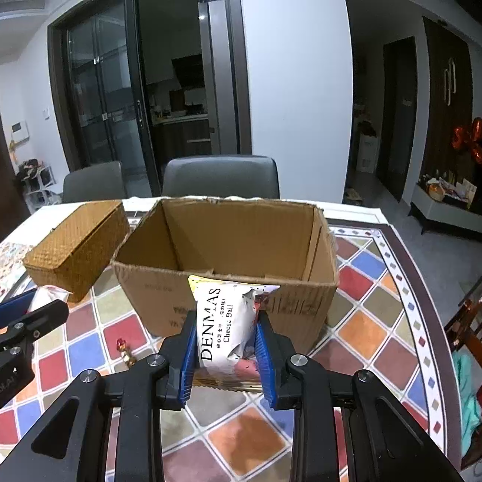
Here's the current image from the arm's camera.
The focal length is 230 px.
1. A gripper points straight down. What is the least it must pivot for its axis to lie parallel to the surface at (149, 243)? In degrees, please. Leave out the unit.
0
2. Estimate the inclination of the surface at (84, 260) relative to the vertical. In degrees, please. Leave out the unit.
2
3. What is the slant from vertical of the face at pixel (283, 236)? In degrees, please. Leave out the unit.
1
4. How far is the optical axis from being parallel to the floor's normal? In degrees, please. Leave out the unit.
54
